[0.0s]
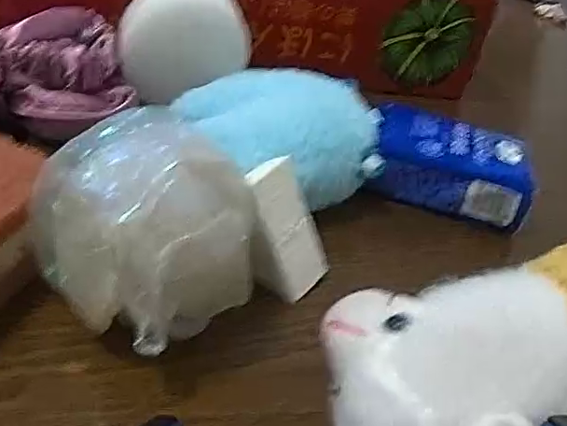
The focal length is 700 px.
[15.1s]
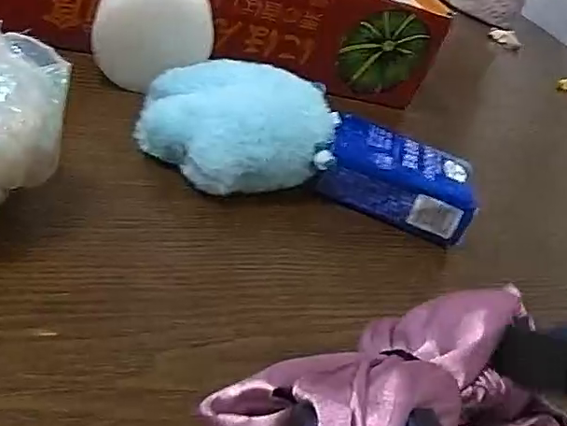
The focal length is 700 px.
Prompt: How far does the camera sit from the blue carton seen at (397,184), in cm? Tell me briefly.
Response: I'd say 31.4 centimeters.

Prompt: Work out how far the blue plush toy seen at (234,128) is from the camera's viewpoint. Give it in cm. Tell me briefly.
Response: 27.7 centimeters or so.

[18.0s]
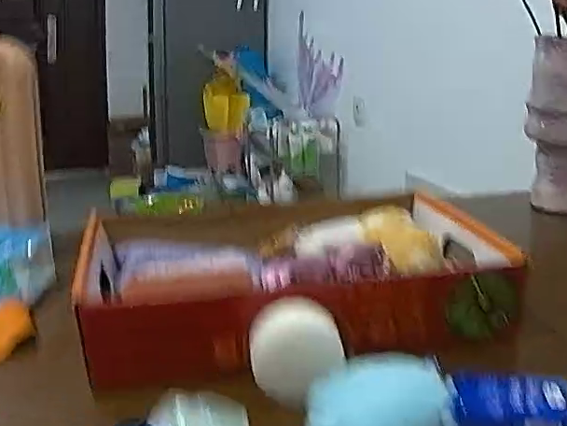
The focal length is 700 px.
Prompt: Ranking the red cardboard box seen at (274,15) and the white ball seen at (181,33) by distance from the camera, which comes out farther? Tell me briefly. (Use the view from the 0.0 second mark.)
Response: The red cardboard box is the farther one.

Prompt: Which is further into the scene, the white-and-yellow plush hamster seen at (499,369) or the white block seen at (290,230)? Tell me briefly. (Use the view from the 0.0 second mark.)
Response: The white block sits farther back.

